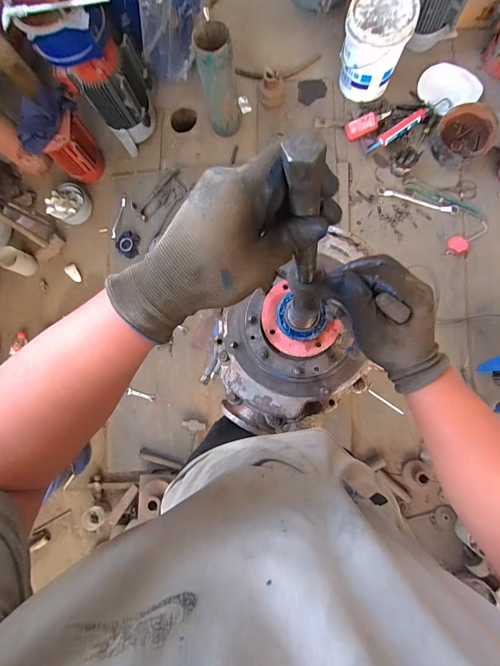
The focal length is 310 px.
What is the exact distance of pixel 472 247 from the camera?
139.9cm

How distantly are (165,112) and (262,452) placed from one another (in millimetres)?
1951

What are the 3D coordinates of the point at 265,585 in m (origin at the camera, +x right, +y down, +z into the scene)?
(0.012, 0.194, 0.239)

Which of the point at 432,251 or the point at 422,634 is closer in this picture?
the point at 422,634

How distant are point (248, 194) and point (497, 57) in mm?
1995

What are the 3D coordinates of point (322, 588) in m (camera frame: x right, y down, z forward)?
(0.052, 0.184, 0.223)

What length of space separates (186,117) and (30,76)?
823 mm

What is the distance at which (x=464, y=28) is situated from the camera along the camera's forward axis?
4.930 ft

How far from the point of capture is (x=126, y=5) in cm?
140.1

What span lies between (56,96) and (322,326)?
164.4 cm

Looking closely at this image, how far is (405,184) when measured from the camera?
1464mm

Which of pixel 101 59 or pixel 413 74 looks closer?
pixel 101 59

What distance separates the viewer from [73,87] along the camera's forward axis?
1394 mm

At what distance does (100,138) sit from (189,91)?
0.559 meters

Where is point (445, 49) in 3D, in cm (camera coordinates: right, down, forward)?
(96.1, -139.6, 152.6)

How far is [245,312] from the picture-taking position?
28.08 inches

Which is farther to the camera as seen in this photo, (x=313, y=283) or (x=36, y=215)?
(x=36, y=215)

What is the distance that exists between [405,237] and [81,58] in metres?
1.570

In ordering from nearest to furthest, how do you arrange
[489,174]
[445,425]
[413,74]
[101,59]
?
[445,425] → [101,59] → [489,174] → [413,74]

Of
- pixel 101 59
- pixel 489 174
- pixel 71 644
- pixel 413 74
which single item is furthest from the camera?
pixel 413 74

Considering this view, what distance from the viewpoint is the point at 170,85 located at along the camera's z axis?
66.49 inches

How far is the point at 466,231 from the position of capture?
4.603 ft

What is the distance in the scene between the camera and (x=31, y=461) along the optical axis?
244mm
